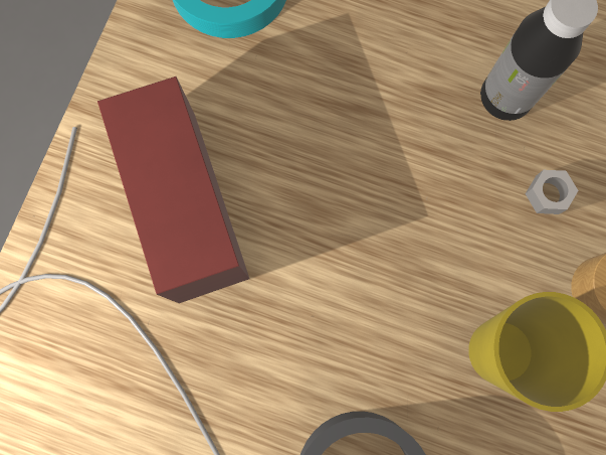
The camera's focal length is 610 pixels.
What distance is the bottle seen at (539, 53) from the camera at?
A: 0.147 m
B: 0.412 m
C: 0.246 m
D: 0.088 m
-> B
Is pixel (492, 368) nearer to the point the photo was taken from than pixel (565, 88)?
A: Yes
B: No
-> A
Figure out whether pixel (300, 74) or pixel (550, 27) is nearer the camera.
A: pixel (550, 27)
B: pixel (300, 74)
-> A
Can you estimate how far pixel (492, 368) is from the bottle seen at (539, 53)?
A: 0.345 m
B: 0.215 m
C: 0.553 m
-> B
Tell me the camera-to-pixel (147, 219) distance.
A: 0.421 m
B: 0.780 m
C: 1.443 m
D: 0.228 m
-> A
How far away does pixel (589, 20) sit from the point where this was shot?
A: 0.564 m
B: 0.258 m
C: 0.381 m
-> C
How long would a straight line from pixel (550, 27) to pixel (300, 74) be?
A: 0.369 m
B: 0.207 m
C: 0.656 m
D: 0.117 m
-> B
